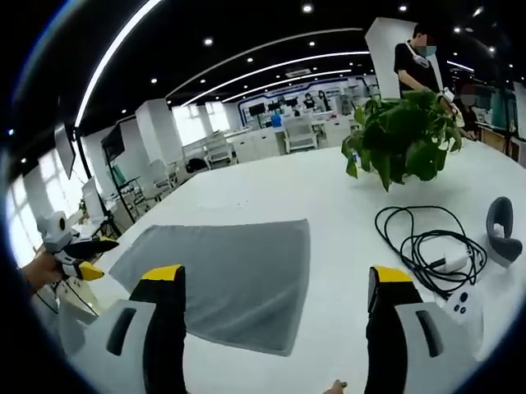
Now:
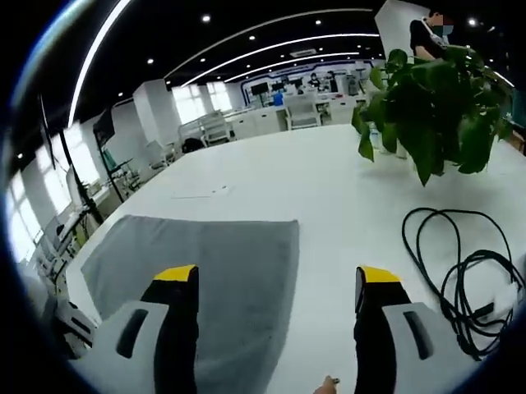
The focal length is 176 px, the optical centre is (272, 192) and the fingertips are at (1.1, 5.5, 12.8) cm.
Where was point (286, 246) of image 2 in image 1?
[300, 239]
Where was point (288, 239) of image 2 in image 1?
[301, 234]
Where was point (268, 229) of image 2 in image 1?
[284, 226]
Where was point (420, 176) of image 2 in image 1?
[384, 186]
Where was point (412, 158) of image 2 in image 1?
[379, 175]
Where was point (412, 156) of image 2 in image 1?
[379, 173]
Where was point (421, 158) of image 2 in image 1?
[385, 174]
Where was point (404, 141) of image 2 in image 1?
[375, 163]
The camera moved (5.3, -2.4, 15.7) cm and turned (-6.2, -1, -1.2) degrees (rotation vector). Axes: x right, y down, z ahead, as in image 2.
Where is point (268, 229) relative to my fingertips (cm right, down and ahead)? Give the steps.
Same point in image 1: (284, 226)
Lens distortion: small
With the camera's turn undone = (284, 226) rotated by (6.2, 1, 1.2) degrees = (286, 207)
Disparity in y = 207 − 229 = -22 px
Pixels from centre = 207 − 192 = 15 px
Depth = (focal length × move down − pixels from centre × move ahead) ÷ disparity = (176 × (-2.4) − 15 × 15.7) ÷ (-22) = (-422.4 − 235.5) ÷ (-22) = -657.9 ÷ (-22) = 29.9 cm
Right of the camera = (x − centre x) × depth ÷ focal length = (268 − 272) × 29.9 ÷ 176 = -0.7 cm
Down from the camera = (y − centre y) × depth ÷ focal length = (229 − 192) × 29.9 ÷ 176 = 6.3 cm
From the fingertips = (right, down, depth) − fingertips = (-0.7, 6.3, 29.9) − (1.1, 5.5, 12.8) = (-1.8, 0.8, 17.1) cm
If I closed now, would that point be between the fingertips? no
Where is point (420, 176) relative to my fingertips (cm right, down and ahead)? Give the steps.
Same point in image 1: (384, 186)
Lens distortion: too large to triangulate
Estimated depth ≈ 19.4 cm
Right of the camera ≈ 22.5 cm
Down from the camera ≈ -2.5 cm
From the fingertips = (right, down, depth) − fingertips = (22.5, -2.5, 19.4) − (1.1, 5.5, 12.8) = (21.4, -8.0, 6.6) cm
If I closed now, would that point be between the fingertips? no
